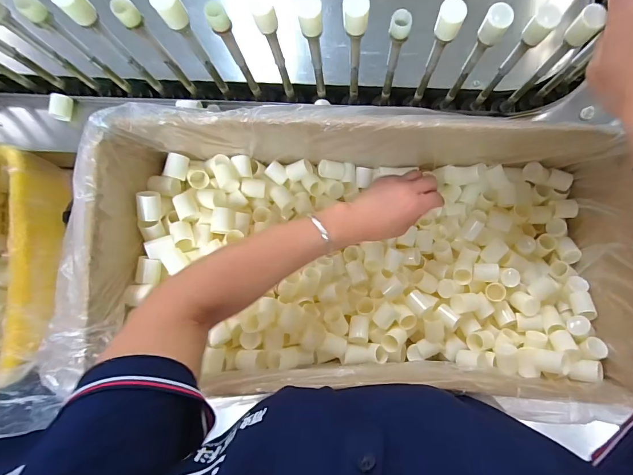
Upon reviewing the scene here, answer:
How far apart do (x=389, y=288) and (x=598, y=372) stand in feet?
0.913

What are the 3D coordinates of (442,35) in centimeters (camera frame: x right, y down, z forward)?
(14.4, -22.6, 39.1)

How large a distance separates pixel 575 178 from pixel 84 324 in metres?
0.652

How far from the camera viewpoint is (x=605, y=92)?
0.337m

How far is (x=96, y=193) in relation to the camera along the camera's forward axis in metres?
0.415

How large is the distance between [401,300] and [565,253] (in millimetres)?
249

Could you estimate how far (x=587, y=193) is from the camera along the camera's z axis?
459 millimetres

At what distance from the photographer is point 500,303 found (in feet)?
1.617

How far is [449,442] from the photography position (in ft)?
0.760

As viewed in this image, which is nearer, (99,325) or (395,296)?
(99,325)

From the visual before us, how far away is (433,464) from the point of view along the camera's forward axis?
21.2 centimetres

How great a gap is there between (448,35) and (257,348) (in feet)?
1.482

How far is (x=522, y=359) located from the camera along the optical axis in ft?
1.427

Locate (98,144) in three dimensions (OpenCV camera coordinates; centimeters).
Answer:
(-23.0, -9.9, 41.4)

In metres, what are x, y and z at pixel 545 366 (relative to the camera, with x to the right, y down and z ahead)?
(0.289, 0.163, 0.414)

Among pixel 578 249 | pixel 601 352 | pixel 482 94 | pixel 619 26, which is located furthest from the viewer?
pixel 482 94

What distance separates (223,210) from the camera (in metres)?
0.511

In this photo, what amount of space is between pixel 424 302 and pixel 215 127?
1.154ft

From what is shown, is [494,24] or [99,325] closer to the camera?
[494,24]

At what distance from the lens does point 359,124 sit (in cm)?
40.5

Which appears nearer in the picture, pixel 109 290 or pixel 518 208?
pixel 109 290

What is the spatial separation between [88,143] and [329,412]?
0.371m

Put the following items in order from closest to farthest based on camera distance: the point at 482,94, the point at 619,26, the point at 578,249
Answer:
the point at 619,26 → the point at 578,249 → the point at 482,94
